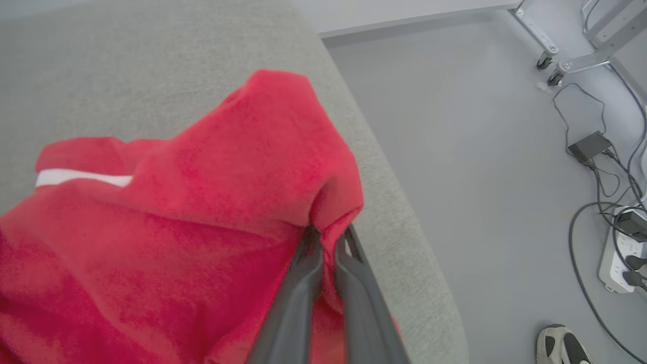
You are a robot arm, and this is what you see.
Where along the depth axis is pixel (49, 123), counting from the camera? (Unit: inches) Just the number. 8
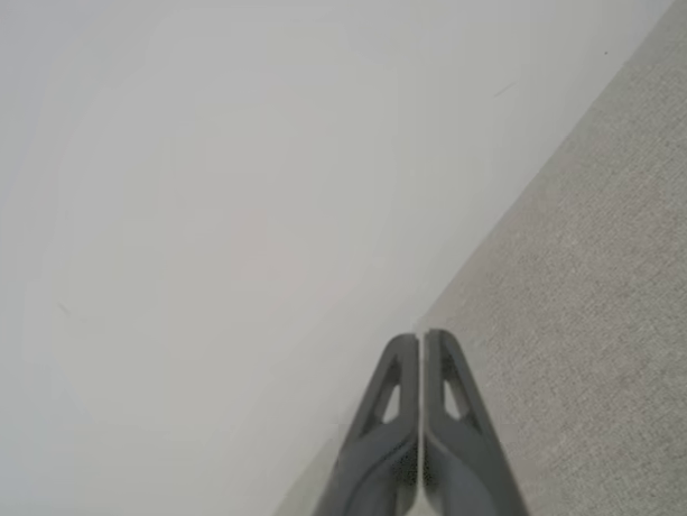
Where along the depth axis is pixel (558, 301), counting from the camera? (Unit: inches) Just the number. 11
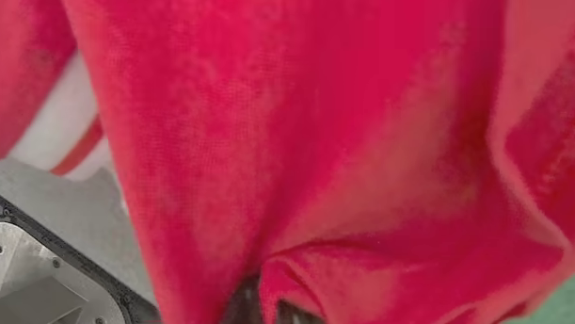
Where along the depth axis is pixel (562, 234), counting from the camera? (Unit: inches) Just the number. 3
